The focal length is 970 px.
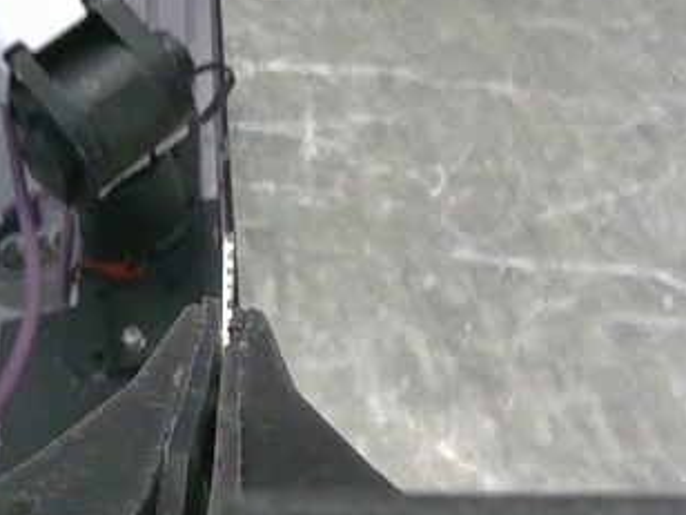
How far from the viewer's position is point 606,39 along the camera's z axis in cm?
62.3

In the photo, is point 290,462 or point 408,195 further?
point 408,195

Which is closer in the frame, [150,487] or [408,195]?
[150,487]

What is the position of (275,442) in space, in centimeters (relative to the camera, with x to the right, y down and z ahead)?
(-0.7, 1.7, 9.1)

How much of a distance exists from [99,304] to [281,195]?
0.126 metres

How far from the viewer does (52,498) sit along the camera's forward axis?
7.5 centimetres

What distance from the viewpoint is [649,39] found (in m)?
0.619

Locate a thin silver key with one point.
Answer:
[223, 286]

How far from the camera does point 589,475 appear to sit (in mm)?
448

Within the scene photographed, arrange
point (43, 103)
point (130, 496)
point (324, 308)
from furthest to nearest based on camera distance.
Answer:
1. point (324, 308)
2. point (43, 103)
3. point (130, 496)

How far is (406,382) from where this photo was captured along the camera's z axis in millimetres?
487

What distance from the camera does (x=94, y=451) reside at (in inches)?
3.48

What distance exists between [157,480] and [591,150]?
517 mm

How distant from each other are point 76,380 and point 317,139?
21.0 centimetres

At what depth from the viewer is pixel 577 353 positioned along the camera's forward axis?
486mm

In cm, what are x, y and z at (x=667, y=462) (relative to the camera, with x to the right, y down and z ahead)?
(14.3, 9.0, 44.7)

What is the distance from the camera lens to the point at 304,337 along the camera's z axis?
0.511 meters

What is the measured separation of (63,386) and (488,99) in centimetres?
30.5
